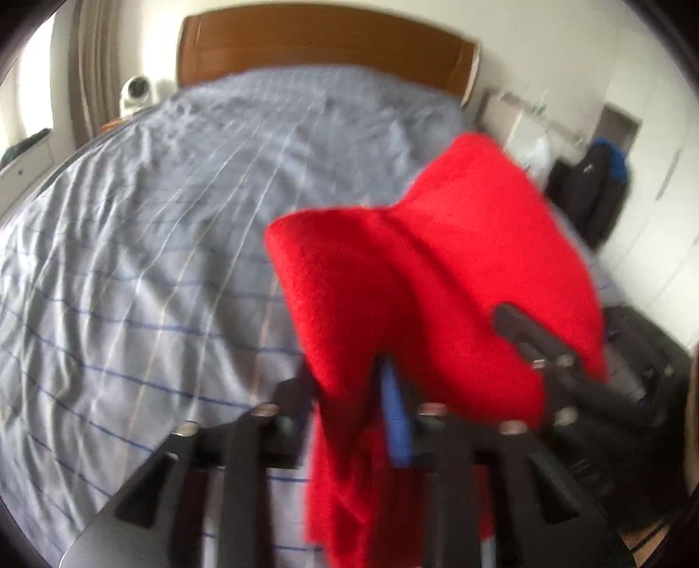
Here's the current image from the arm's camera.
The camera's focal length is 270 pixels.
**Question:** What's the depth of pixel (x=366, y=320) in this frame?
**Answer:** Looks like 11.3 centimeters.

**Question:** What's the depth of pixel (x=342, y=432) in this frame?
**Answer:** Looks like 10.0 centimeters.

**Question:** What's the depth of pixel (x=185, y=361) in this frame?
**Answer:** Looks like 16.9 centimeters.

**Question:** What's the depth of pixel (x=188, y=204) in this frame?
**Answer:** Looks like 29.9 centimeters.

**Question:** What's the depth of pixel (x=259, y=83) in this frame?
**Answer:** Looks like 84.3 centimeters.

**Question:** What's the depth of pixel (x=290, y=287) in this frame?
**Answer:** Looks like 11.2 centimeters.

